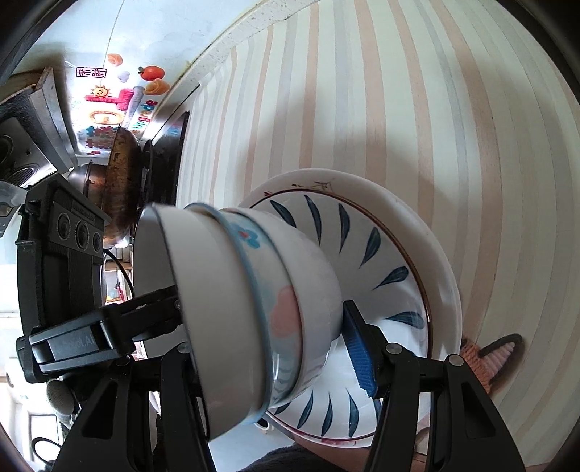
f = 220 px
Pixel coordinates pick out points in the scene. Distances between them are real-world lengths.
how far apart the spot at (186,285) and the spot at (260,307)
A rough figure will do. 3 centimeters
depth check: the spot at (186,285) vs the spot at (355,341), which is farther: the spot at (355,341)
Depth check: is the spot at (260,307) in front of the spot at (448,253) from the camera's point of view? yes
